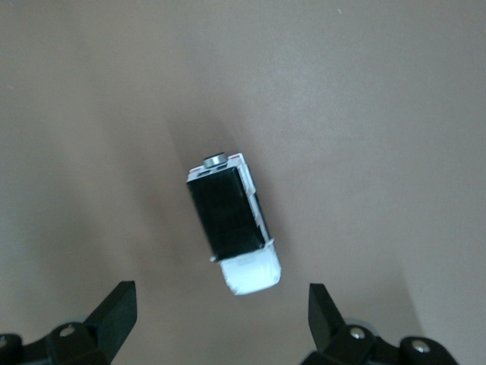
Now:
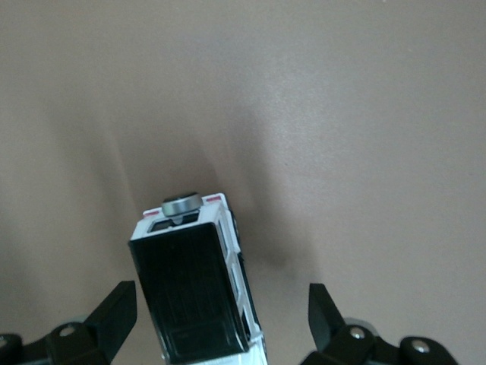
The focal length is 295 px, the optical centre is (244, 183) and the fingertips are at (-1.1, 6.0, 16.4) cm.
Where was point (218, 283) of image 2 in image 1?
[242, 204]
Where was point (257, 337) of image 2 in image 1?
[269, 242]
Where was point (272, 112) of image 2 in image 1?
[269, 97]
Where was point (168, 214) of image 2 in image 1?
[207, 167]
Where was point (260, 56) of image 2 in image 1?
[258, 59]
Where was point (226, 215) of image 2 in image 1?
[244, 167]
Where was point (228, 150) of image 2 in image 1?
[242, 125]
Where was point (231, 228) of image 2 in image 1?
[248, 175]
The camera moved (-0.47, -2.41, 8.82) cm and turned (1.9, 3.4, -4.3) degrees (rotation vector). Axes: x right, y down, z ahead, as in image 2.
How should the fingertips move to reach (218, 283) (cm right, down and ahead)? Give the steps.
Same point in image 1: (242, 204)
Lens distortion: small
Without the rotation = (242, 204) rotated by (-1.9, -3.4, 4.3) degrees = (223, 213)
Shift in y = 213 − 283 = -70 px
Pixels from centre = 213 − 183 = 30 px
Depth = (focal length × move down − pixels from centre × move ahead) ÷ shift = (295 × (-2.41) − 30 × 8.82) ÷ (-70) = (-710.95 − 264.6) ÷ (-70) = -975.55 ÷ (-70) = 13.9 cm
Right of the camera = (x − centre x) × depth ÷ focal length = (218 − 244) × 13.9 ÷ 295 = -1.2 cm
Down from the camera = (y − centre y) × depth ÷ focal length = (283 − 183) × 13.9 ÷ 295 = 4.7 cm
From the fingertips = (right, down, depth) − fingertips = (-1.2, 4.7, 13.9) − (-1.1, 6.0, 16.4) = (-0.1, -1.3, -2.5) cm
Is that point where the fingertips would close? maybe
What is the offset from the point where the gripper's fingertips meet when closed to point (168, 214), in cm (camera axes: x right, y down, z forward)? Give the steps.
Same point in image 1: (207, 167)
Lens distortion: small
Without the rotation = (207, 167) rotated by (-1.9, -3.4, 4.3) degrees = (190, 173)
Shift in y = 173 − 214 = -41 px
Pixels from centre = 173 − 183 = -10 px
Depth = (focal length × move down − pixels from centre × move ahead) ÷ shift = (295 × (-2.41) − (-10) × 8.82) ÷ (-41) = (-710.95 − (-88.2)) ÷ (-41) = -622.75 ÷ (-41) = 15.2 cm
Right of the camera = (x − centre x) × depth ÷ focal length = (168 − 244) × 15.2 ÷ 295 = -3.9 cm
Down from the camera = (y − centre y) × depth ÷ focal length = (214 − 183) × 15.2 ÷ 295 = 1.6 cm
From the fingertips = (right, down, depth) − fingertips = (-3.9, 1.6, 15.2) − (-1.1, 6.0, 16.4) = (-2.8, -4.4, -1.2) cm
Is that point where the fingertips would close? no
